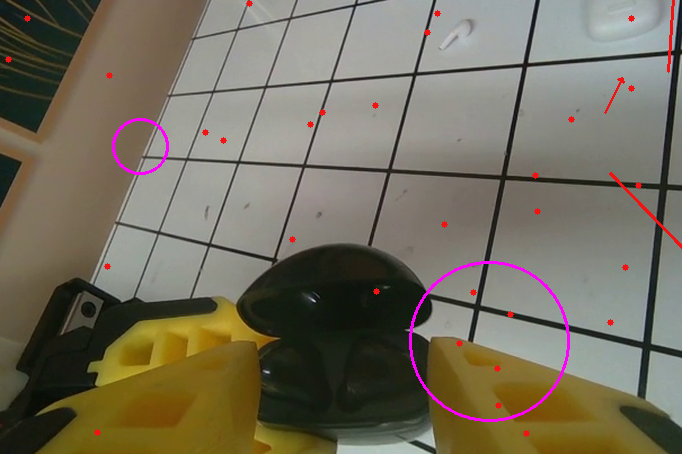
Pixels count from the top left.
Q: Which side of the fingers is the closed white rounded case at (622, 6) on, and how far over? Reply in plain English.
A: Should be 8.0 inches to the right.
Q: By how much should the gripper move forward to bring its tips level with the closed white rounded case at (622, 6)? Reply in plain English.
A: 10.9 inches ahead.
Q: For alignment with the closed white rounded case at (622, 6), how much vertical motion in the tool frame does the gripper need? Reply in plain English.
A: Target offset 2.2 inches up.
